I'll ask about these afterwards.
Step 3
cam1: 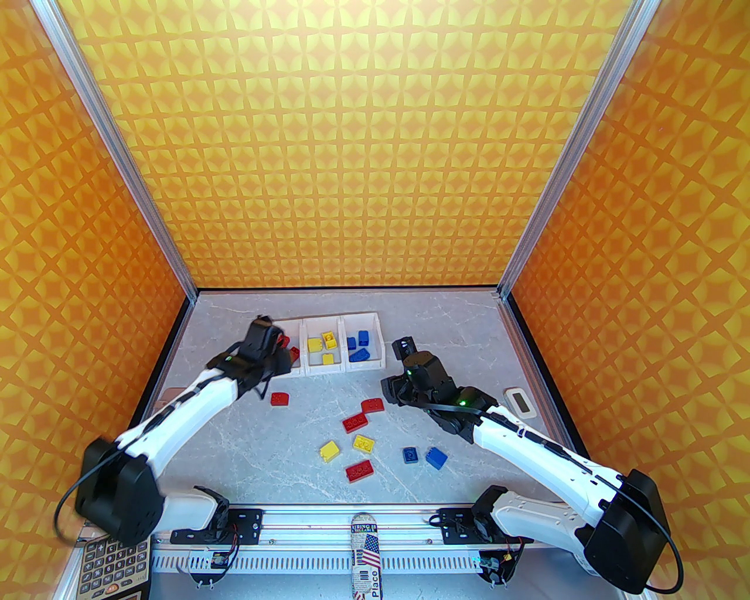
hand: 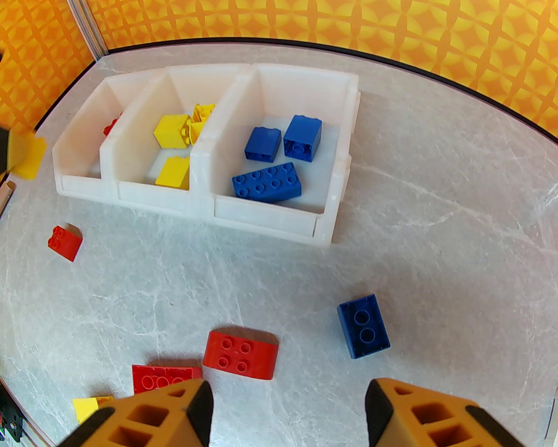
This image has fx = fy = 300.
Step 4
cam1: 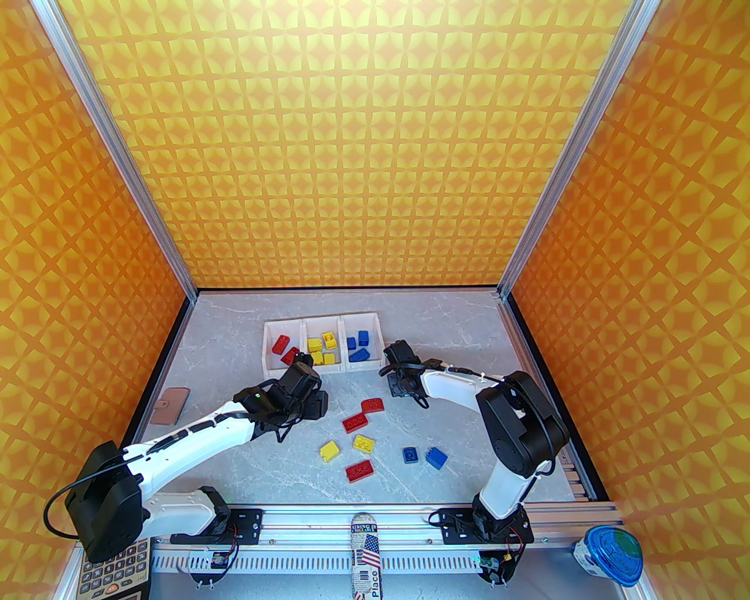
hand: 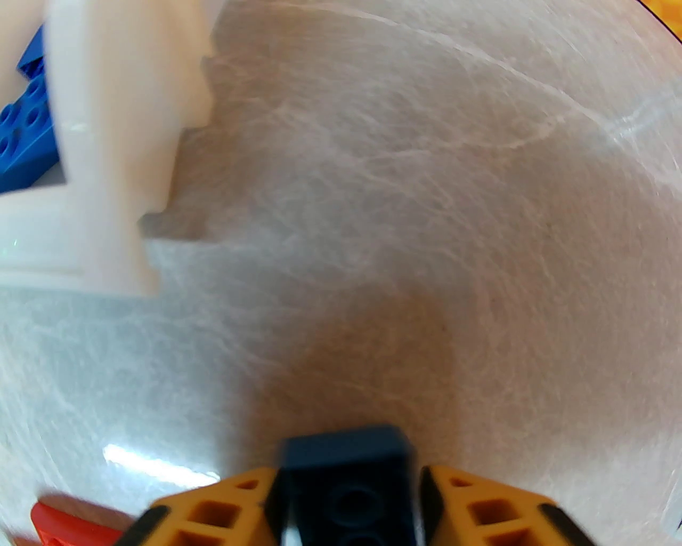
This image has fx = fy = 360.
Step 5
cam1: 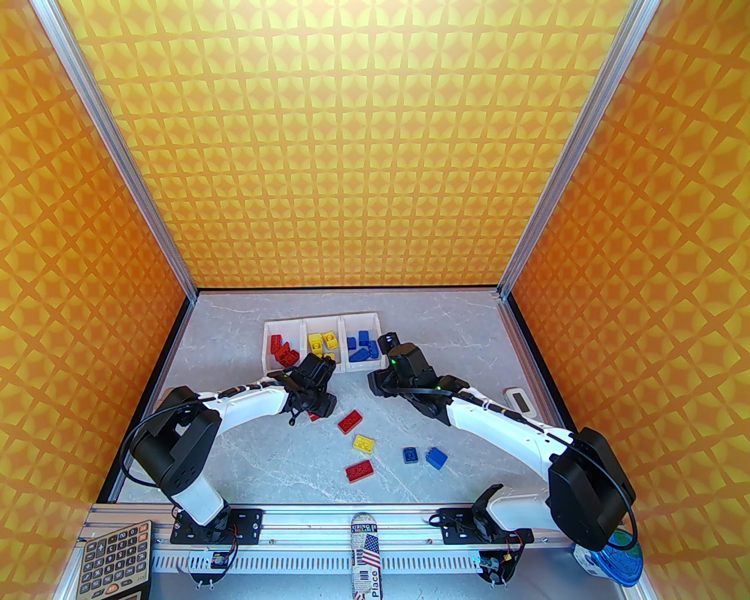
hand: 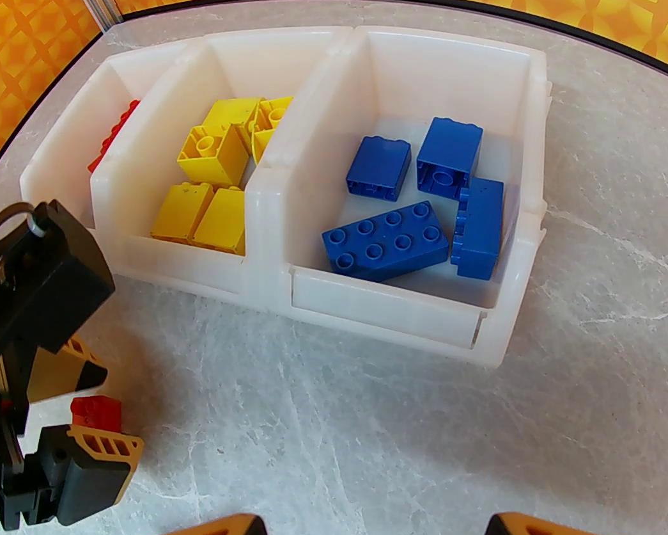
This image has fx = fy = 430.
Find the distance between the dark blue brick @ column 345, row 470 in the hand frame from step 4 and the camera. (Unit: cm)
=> 7.9 centimeters
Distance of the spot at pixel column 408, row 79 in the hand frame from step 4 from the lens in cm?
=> 10.5 centimeters
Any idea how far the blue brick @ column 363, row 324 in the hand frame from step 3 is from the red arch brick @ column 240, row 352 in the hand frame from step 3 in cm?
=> 10.3 centimeters
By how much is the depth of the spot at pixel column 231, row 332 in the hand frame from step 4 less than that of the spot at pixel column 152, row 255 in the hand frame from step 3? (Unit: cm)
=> 19.1 centimeters
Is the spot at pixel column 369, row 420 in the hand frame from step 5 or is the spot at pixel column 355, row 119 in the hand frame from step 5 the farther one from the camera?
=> The spot at pixel column 355, row 119 in the hand frame from step 5
